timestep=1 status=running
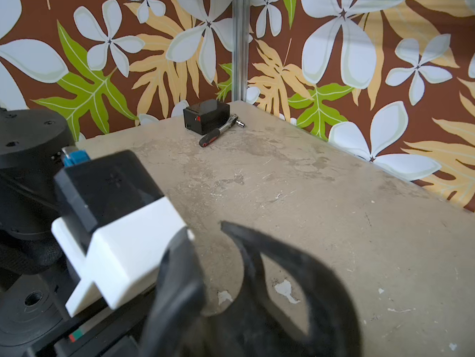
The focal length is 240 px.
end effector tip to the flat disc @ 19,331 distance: 257 millimeters
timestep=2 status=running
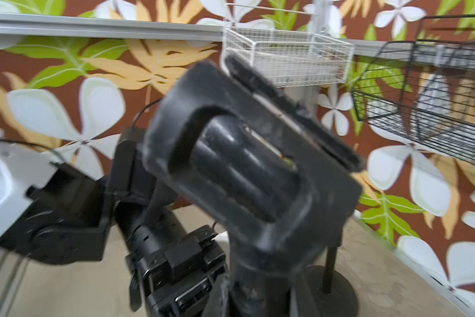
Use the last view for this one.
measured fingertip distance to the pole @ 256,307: 25 millimeters
